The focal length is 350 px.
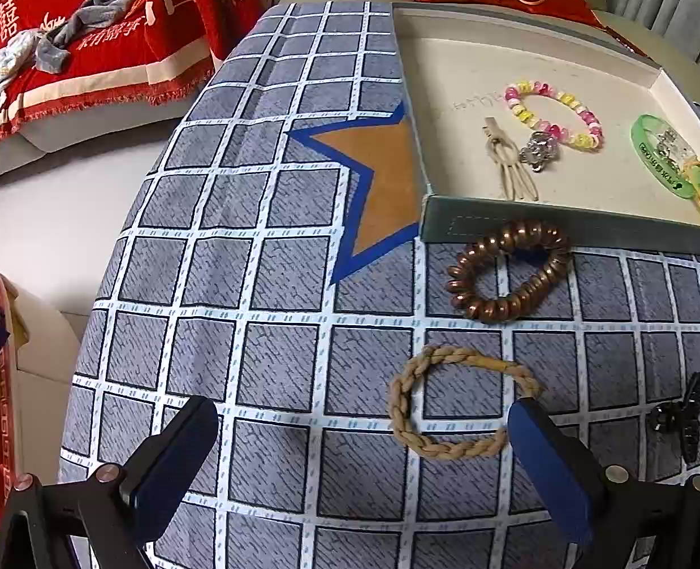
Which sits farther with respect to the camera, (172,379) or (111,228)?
(111,228)

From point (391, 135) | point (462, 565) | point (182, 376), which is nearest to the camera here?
point (462, 565)

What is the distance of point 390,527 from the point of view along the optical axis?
11.2 cm

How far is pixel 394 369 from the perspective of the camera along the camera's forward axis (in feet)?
0.453

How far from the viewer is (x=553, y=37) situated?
211mm

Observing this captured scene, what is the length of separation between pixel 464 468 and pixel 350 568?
0.063 m

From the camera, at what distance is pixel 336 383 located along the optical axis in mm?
138

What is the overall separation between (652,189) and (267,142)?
0.257m

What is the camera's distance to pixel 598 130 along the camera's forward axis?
0.568 feet

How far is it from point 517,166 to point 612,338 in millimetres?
105

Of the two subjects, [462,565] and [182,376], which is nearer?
[462,565]

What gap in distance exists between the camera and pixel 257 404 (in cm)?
13.7

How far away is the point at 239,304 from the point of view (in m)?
0.155

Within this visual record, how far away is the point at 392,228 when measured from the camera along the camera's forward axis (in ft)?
0.537

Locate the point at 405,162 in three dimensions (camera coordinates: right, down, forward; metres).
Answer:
(0.029, -0.067, 0.180)

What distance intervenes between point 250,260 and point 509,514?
0.164 m

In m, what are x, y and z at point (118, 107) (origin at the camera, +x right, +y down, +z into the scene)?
(-0.650, -0.500, 0.726)

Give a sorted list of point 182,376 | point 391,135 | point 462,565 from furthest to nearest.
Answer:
point 391,135 > point 182,376 > point 462,565

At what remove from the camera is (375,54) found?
23.0 cm

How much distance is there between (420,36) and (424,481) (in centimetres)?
30.8

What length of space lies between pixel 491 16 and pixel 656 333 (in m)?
0.265

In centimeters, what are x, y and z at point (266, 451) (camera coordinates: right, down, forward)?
(-3.5, 6.8, 12.9)
